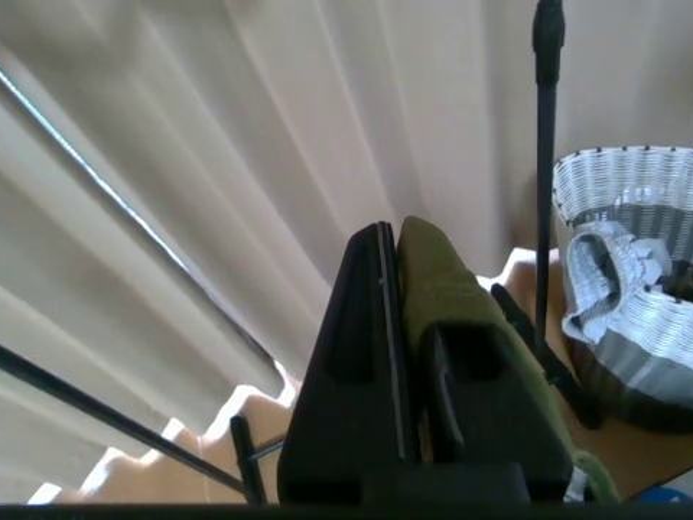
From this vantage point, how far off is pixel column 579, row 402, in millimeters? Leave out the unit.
1000

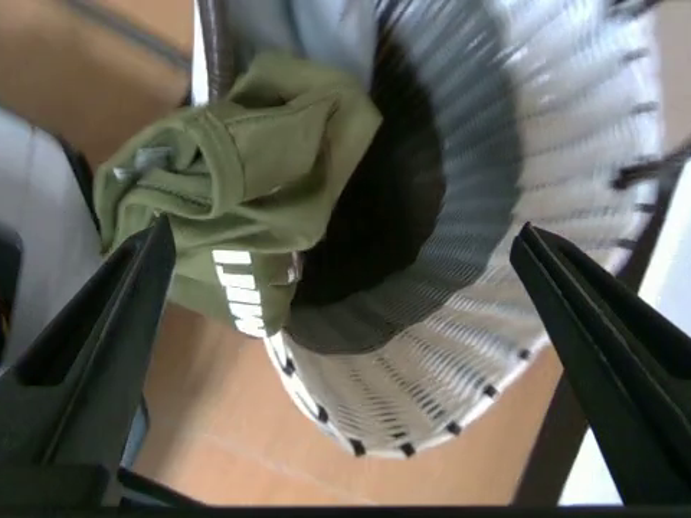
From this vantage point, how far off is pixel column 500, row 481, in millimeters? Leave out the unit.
826

